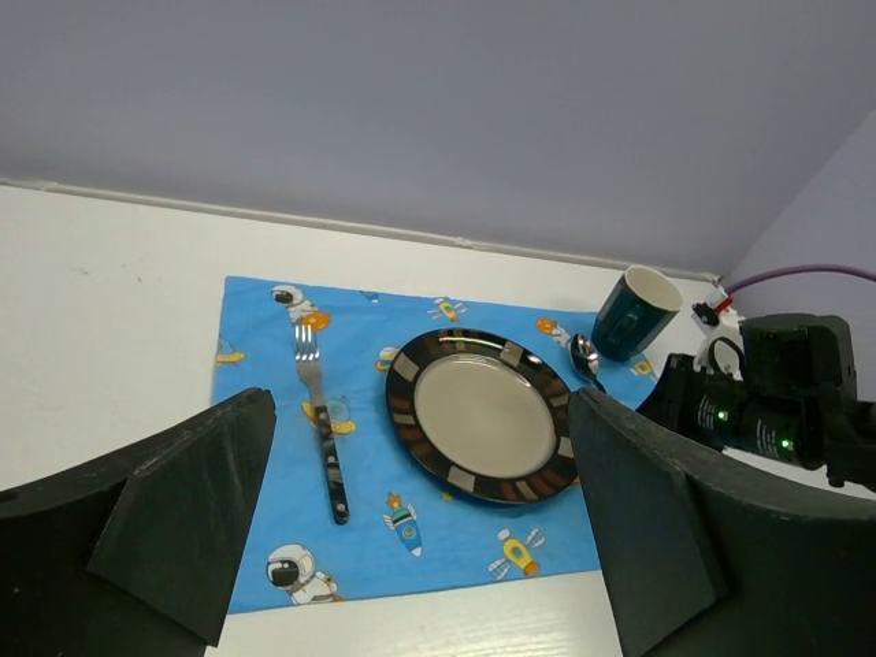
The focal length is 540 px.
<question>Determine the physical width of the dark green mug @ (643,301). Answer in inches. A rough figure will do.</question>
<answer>3 inches</answer>
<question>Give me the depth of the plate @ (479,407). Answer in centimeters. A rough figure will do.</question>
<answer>58 centimeters</answer>
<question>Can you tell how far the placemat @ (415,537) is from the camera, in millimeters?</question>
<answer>456 millimeters</answer>
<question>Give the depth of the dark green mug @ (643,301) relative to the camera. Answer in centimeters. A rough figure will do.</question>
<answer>64 centimeters</answer>
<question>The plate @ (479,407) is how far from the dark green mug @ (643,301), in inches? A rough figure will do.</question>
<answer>10 inches</answer>
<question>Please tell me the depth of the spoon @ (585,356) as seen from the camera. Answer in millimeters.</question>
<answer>682 millimeters</answer>
